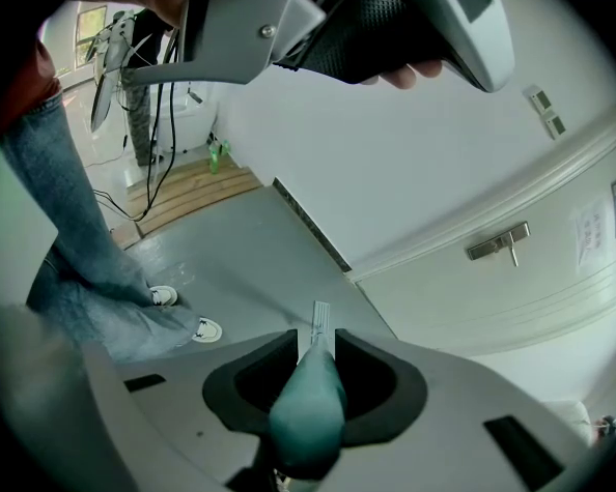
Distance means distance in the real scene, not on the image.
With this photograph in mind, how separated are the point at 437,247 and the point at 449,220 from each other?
0.567ft

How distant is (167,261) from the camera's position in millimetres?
756

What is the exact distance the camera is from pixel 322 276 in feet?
3.964

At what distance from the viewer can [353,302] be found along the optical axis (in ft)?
4.034

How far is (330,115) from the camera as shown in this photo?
0.791 m

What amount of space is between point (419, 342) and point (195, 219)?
2149 millimetres

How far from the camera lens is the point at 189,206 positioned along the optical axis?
106.0 centimetres

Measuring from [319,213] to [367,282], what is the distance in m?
0.694

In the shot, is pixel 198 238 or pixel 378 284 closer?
pixel 198 238

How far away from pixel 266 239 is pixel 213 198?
1.989ft

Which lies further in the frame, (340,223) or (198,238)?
(340,223)

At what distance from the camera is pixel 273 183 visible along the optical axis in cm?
137.2

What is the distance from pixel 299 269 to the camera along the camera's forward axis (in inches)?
44.95

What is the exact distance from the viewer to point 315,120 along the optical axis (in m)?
0.860

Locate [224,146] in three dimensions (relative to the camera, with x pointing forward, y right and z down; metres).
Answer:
(1.514, -0.959, -1.141)

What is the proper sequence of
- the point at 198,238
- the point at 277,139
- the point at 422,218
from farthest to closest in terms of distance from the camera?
1. the point at 277,139
2. the point at 198,238
3. the point at 422,218

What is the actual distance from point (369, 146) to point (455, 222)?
621 millimetres

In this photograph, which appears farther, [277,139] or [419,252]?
[277,139]

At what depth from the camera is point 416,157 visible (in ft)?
2.091

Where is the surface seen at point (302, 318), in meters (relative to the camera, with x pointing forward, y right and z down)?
(0.988, -0.040, 0.486)

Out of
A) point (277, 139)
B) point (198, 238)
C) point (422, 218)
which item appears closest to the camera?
point (422, 218)

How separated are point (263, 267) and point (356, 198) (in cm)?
76.3

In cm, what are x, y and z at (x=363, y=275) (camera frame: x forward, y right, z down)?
(122.3, 45.3, 23.7)
